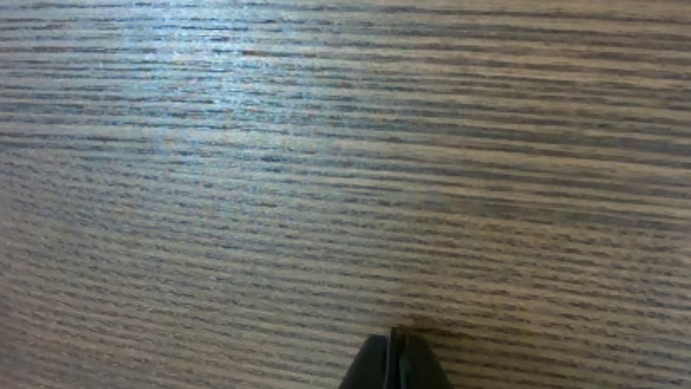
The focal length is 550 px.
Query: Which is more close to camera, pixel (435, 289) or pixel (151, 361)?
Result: Closer: pixel (435, 289)
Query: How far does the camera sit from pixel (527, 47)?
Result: Its depth is about 0.089m.
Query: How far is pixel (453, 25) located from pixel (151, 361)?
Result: About 0.092m apart.
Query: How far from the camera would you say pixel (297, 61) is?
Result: 0.099m, roughly.
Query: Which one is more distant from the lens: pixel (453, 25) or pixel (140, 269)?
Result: Pixel (140, 269) is further.
